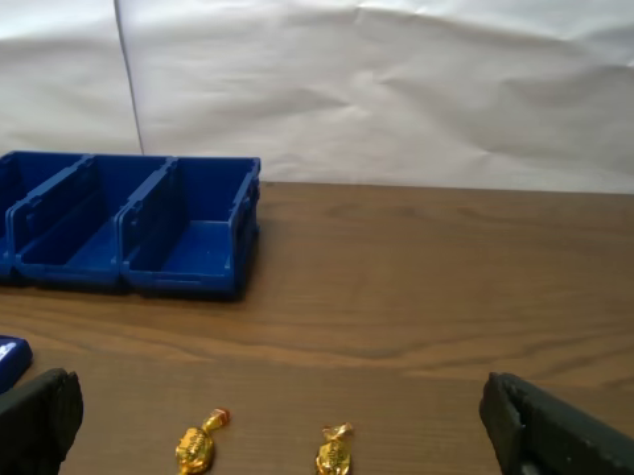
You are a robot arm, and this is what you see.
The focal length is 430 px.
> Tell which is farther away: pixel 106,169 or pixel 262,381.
Farther: pixel 106,169
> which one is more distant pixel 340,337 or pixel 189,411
It's pixel 340,337.
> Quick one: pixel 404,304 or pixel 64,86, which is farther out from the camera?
It's pixel 64,86.
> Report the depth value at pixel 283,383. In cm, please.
Pixel 283,383 sits about 30.4 centimetres away.
